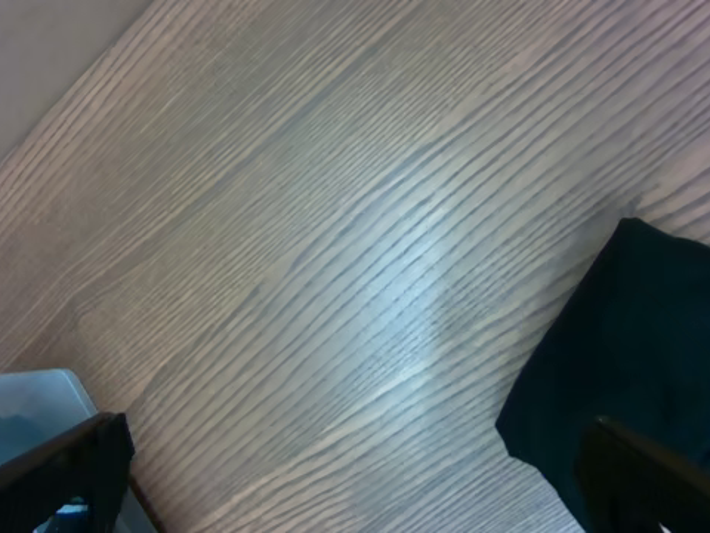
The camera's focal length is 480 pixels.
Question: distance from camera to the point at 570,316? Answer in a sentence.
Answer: The point at 570,316 is at a depth of 31.3 cm.

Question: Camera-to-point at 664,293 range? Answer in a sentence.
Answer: The point at 664,293 appears at a camera distance of 28.7 cm.

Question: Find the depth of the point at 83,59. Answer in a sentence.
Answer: From the lens, the point at 83,59 is about 42.0 cm away.

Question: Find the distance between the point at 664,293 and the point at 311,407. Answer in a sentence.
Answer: The Euclidean distance from the point at 664,293 to the point at 311,407 measures 25.1 cm.

